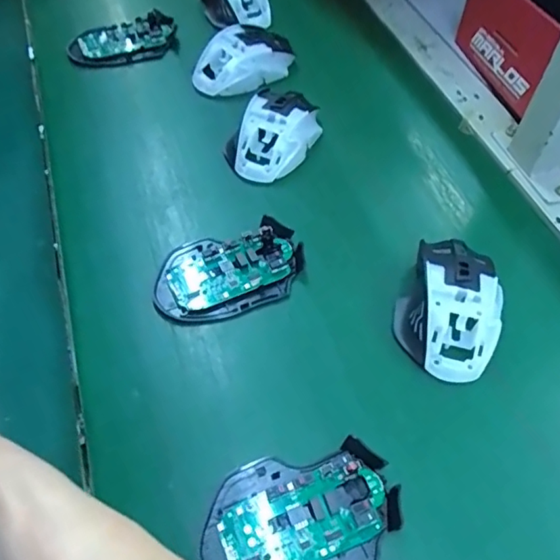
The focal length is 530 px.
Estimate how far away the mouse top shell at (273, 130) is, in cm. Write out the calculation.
Opposite edges: (298, 92), (250, 181)
Physical size ~ 9.3 cm
Size in the image = sqrt((298 - 250)**2 + (181 - 92)**2) = 101 px
Depth = focal length * physical size / size in the image = 530 * 9.3 / 101 = 48.8 cm
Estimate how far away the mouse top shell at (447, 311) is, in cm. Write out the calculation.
Opposite edges: (452, 238), (452, 383)
Physical size ~ 10.5 cm
Size in the image = 383 - 238 = 145 px
Depth = focal length * physical size / size in the image = 530 * 10.5 / 145 = 38.4 cm
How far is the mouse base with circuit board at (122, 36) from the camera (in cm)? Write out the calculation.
Opposite edges: (70, 60), (177, 26)
Physical size ~ 12.1 cm
Size in the image = sqrt((177 - 70)**2 + (60 - 26)**2) = 112 px
Depth = focal length * physical size / size in the image = 530 * 12.1 / 112 = 57.3 cm
